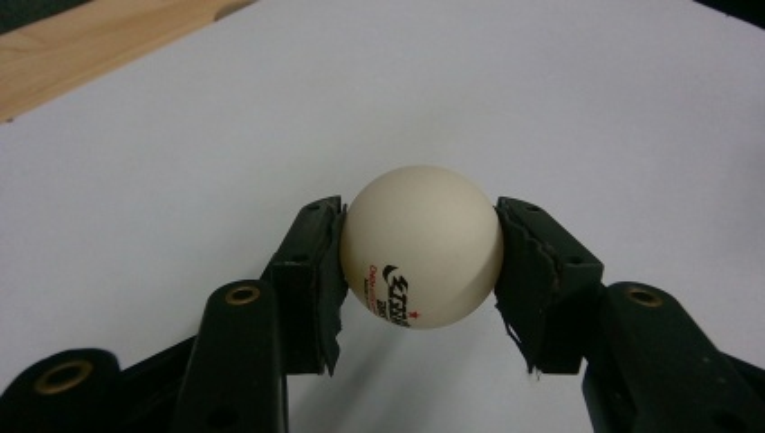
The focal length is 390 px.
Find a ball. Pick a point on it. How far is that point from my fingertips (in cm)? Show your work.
Where the fingertips would meet: at (416, 243), depth ≈ 11.4 cm
Ball: at (421, 237), depth ≈ 6.6 cm
Forward = object depth - fingertip depth = 6.6 - 11.4 = -4.8 cm
Right of the fingertips ≈ -0.3 cm
Down from the fingertips ≈ -0.4 cm
Total distance = sqrt(forward^2 + right^2 + down^2) = sqrt((-4.8)^2 + (-0.3)^2 + (-0.4)^2) = 4.8 cm
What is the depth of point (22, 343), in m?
0.128
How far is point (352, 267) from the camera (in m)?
0.076
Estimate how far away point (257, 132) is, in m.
0.189
